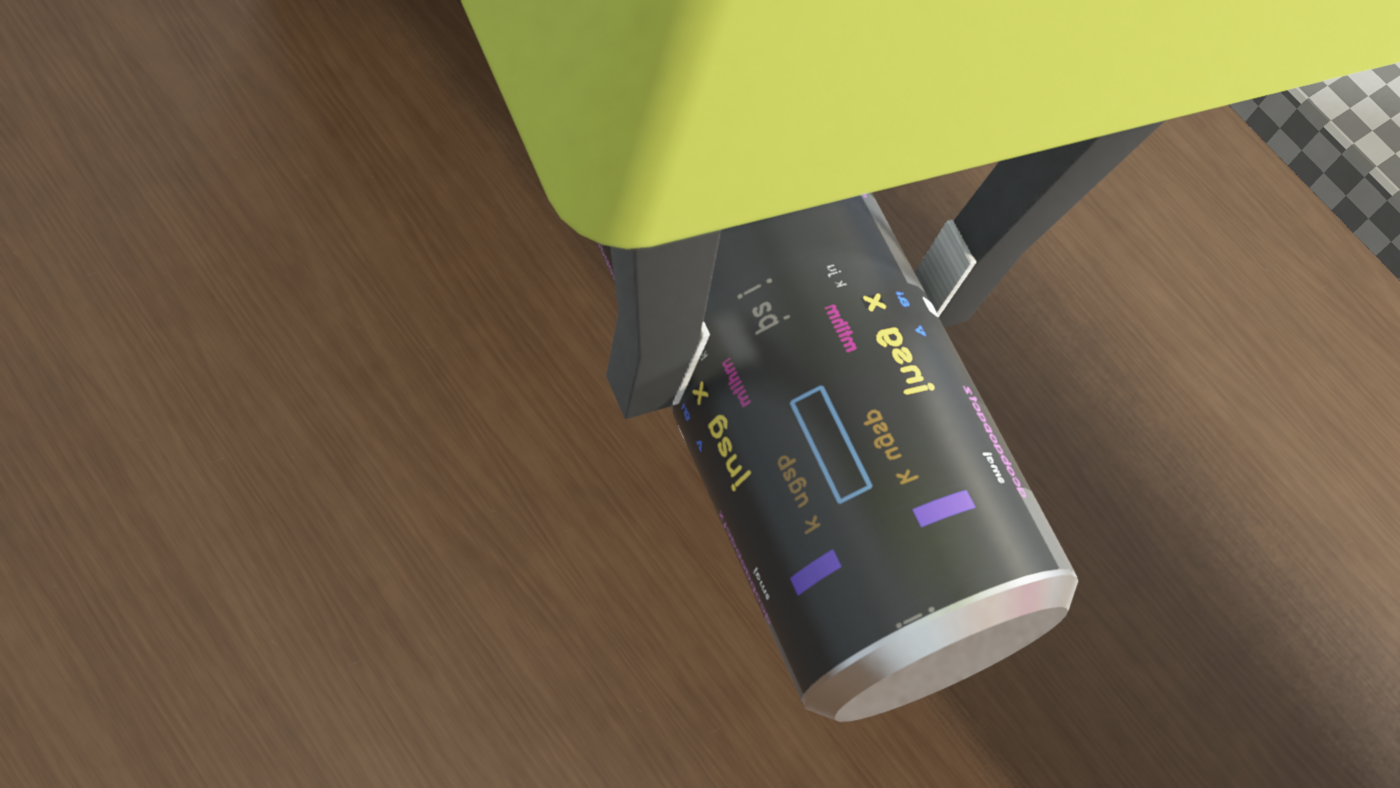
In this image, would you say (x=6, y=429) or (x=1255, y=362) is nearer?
(x=6, y=429)

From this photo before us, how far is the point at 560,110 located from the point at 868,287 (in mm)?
117

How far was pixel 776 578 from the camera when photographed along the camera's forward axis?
266 millimetres

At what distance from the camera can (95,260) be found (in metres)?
1.270

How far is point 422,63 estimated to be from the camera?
4.706ft

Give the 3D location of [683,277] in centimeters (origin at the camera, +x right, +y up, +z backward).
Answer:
(-0.3, 1.8, -23.7)

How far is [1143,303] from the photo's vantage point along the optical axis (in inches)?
58.46

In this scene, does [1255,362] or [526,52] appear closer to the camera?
[526,52]

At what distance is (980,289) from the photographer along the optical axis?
0.295 m

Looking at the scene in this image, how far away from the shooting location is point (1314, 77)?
21.3 centimetres

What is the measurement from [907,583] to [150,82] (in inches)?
49.68

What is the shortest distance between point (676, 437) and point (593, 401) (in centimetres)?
7.6

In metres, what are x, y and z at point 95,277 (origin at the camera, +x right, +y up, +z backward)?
(-0.493, 0.095, -1.263)

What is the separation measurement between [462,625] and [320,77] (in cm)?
53.5

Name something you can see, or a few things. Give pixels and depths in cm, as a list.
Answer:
- can (860, 467): 25.9 cm

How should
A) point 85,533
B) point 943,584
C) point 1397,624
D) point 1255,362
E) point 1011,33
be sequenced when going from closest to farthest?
point 1011,33, point 943,584, point 85,533, point 1397,624, point 1255,362

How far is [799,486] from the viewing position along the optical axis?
0.262m

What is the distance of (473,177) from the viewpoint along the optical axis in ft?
4.552
